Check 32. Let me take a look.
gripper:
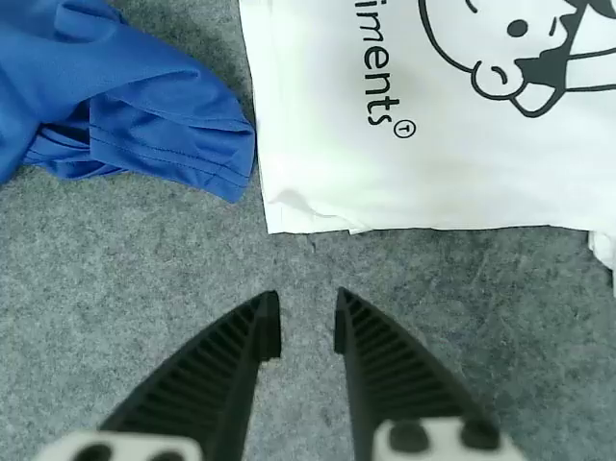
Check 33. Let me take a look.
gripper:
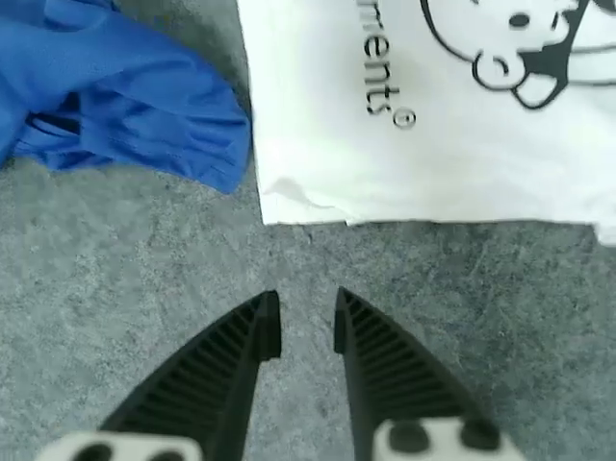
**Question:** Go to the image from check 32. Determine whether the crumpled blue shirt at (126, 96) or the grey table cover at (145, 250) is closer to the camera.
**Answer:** the crumpled blue shirt

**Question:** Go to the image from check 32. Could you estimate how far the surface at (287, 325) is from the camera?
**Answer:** 26.9 centimeters

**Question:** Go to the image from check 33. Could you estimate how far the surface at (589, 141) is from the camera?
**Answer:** 23.9 centimeters

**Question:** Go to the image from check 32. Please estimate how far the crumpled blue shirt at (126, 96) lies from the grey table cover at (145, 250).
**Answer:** 9.3 centimeters

